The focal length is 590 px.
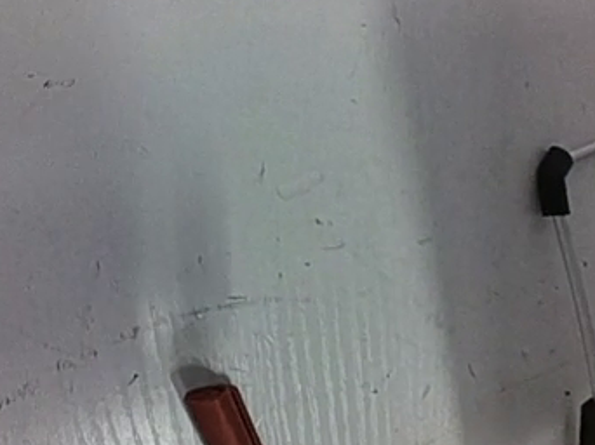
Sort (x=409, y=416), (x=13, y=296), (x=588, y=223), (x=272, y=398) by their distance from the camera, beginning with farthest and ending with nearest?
1. (x=588, y=223)
2. (x=409, y=416)
3. (x=272, y=398)
4. (x=13, y=296)

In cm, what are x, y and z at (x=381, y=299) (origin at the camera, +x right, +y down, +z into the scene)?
(2.5, 2.3, 17.4)

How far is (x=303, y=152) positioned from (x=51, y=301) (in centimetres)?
7.6

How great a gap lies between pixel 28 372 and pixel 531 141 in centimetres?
17.7

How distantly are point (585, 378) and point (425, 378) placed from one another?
0.094 m

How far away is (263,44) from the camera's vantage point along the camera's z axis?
0.495 feet

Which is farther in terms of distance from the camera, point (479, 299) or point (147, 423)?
point (479, 299)

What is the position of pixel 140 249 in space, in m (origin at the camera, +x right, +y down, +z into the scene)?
(-0.038, 0.007, 0.140)

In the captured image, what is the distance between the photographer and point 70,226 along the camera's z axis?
13.2 cm

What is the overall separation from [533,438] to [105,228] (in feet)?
0.592

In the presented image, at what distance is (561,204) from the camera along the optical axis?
199 millimetres

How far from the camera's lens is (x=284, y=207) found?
15.7 cm

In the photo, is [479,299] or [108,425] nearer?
[108,425]

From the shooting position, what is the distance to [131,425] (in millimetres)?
142

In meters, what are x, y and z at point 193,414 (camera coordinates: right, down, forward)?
(-0.027, 0.049, 0.144)

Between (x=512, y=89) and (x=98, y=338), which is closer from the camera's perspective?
(x=98, y=338)

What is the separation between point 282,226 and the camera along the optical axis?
0.158 m

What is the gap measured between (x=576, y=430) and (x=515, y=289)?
0.084 meters

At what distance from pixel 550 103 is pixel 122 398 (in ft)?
0.577

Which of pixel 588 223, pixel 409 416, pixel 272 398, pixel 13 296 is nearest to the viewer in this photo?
pixel 13 296

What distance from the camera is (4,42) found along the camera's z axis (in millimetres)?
122

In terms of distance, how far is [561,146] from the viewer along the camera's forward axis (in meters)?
0.199

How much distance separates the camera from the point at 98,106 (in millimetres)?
133
